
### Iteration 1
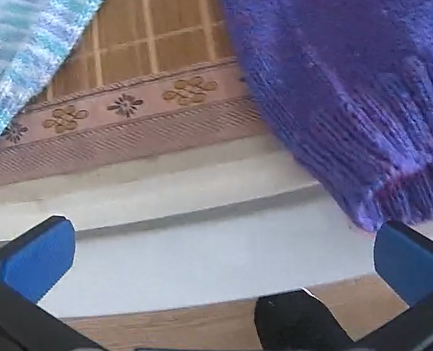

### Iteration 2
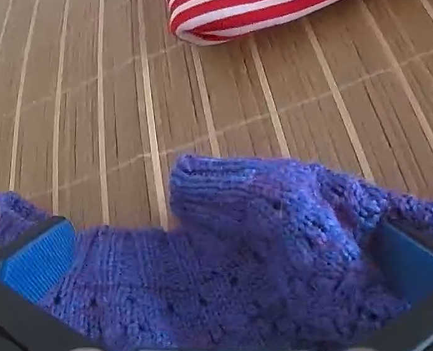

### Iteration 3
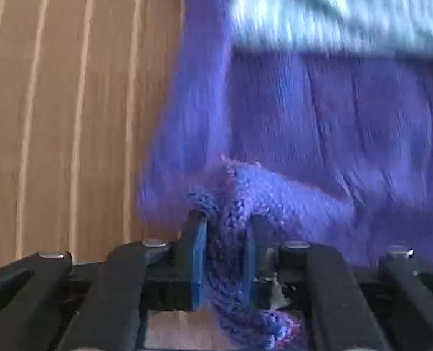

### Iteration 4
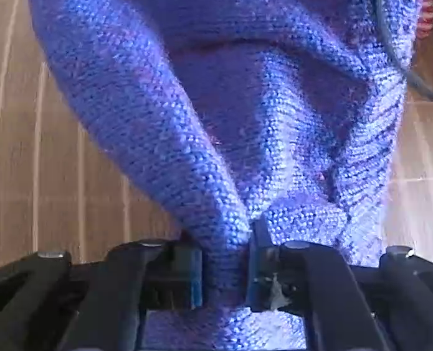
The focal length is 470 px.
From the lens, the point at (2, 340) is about 7 centimeters away.
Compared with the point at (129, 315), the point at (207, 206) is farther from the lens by 4 centimeters.
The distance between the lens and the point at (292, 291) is 10 centimeters.
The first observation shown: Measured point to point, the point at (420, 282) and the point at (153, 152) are 13 centimeters apart.
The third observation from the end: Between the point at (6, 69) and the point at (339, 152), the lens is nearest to the point at (339, 152).
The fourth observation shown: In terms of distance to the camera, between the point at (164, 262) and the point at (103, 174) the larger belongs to the point at (103, 174).
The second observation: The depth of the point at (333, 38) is 20 centimeters.
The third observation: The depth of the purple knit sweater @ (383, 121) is 23 centimeters.
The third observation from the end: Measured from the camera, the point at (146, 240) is 17 centimeters away.
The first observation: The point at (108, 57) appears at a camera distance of 21 centimeters.
